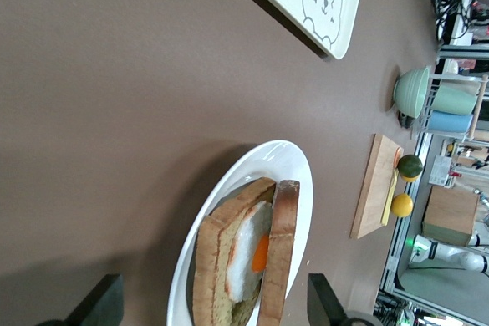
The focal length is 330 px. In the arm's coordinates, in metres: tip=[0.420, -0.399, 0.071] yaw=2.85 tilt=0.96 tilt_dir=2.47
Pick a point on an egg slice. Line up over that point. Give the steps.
Egg slice: pixel (243, 280)
Where the gripper would land: (122, 229)
Offset right in the image ≈ 0.077 m
Offset up in the image ≈ -0.079 m
Image right, in the arm's axes = (cos(yaw), sin(yaw)) = (cos(2.85), sin(2.85)) = (-0.958, 0.287)
Image up, in the arm's axes = (-sin(yaw), cos(yaw)) = (-0.287, -0.958)
Move = offset right × image right + offset up × image up = 0.077 × (-0.958, 0.287) + (-0.079) × (-0.287, -0.958) = (-0.051, 0.098) m
Target = tip + move = (0.420, -0.399) + (-0.051, 0.098) = (0.369, -0.301) m
Distance to move = √((-0.051)² + 0.098²) = 0.110 m
Lined up before moving (within 0.02 m)? 0.110 ≥ 0.02, so no
